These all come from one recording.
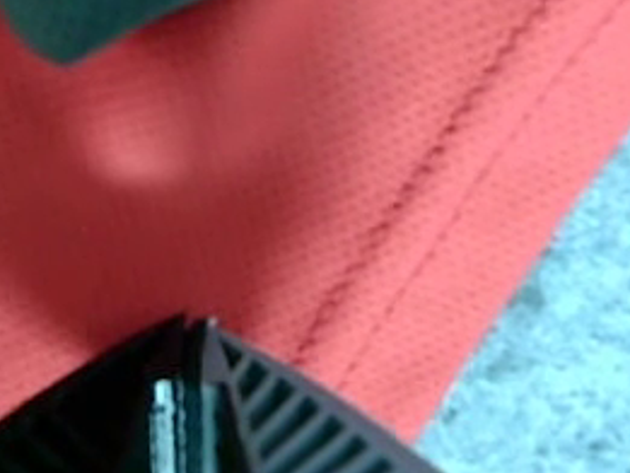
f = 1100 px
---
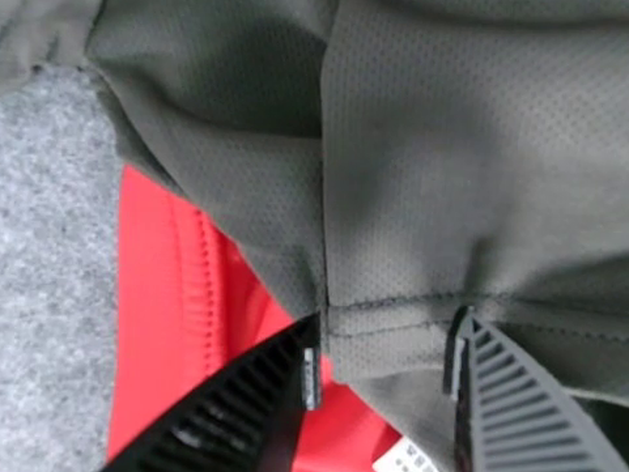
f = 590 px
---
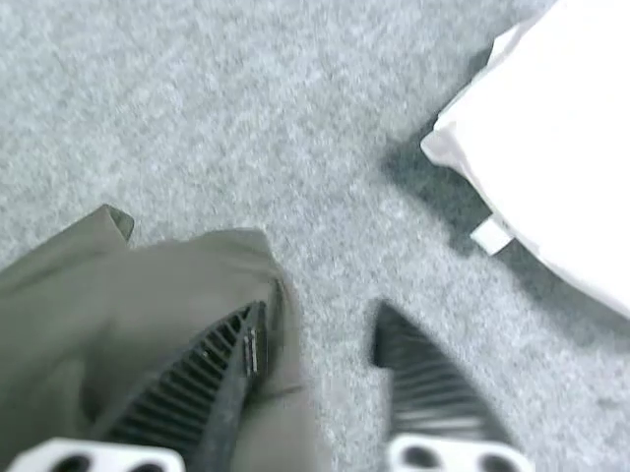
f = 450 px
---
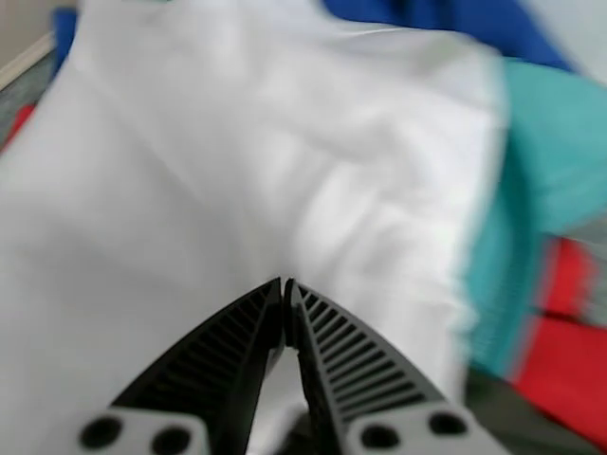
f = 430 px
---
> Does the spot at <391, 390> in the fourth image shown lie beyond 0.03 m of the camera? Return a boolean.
true
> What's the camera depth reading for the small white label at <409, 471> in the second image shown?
0.146 m
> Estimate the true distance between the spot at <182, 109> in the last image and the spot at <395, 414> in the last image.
0.149 m
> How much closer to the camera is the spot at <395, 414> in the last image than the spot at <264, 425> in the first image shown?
0.039 m
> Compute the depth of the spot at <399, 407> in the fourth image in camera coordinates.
0.071 m
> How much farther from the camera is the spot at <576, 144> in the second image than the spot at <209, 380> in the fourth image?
0.037 m
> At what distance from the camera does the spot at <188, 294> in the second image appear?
0.143 m
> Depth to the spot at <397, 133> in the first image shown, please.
0.116 m
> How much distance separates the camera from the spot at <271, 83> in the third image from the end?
0.132 m
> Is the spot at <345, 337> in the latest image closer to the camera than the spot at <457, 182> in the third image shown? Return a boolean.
true
